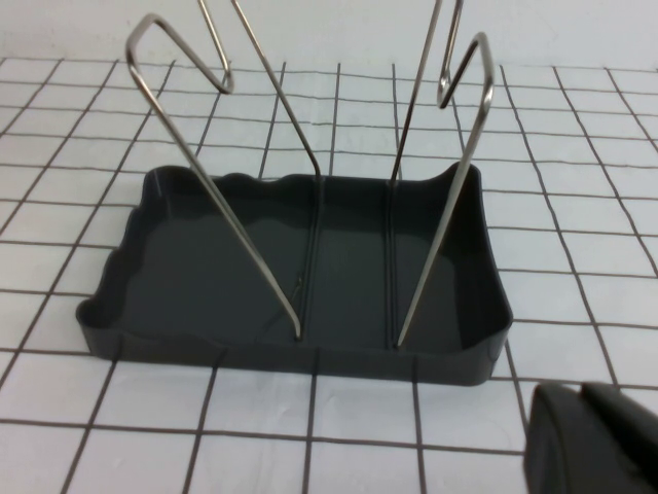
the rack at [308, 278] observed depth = 36.0 centimeters.
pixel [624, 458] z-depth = 8.8 centimeters.
